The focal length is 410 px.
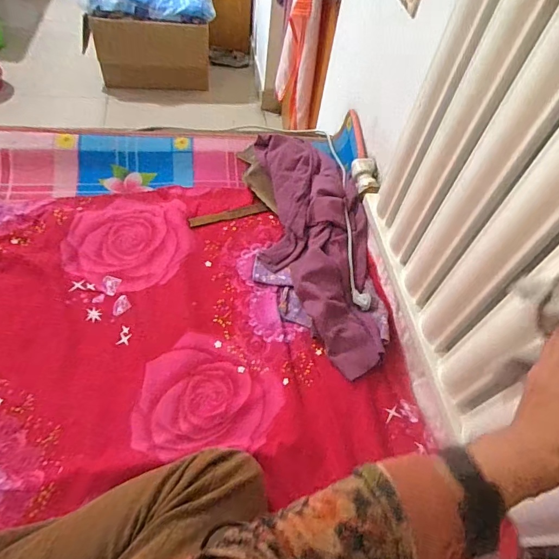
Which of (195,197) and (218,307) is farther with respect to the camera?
(195,197)

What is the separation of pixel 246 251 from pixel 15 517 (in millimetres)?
542

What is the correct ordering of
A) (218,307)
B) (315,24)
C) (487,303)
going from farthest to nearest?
(315,24), (218,307), (487,303)

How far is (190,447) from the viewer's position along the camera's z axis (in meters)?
0.657

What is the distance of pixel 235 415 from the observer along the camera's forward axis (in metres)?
0.693

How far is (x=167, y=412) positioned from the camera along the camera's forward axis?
68.3 cm

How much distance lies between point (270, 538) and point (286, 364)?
0.453 meters

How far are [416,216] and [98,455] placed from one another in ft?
1.975

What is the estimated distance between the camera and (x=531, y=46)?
0.379 m

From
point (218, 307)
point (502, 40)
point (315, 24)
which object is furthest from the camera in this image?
point (315, 24)

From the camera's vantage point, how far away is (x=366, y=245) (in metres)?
0.852

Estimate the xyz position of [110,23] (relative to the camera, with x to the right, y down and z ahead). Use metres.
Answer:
(-0.870, -1.336, 2.143)

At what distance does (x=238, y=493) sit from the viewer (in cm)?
54.0

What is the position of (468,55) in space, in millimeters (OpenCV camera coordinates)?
(239, -283, 477)

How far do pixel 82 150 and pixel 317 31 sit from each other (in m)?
0.784

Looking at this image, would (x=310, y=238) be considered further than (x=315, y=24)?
No

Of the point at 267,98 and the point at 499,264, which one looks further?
the point at 267,98

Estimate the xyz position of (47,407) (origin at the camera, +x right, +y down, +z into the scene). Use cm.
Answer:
(-35.1, 19.3, 68.7)

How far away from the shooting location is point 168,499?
20.27 inches

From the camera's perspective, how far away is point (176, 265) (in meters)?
0.840

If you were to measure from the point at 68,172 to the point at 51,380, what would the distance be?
485 millimetres

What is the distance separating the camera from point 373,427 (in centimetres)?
68.7

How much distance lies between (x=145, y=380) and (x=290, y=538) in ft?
1.553
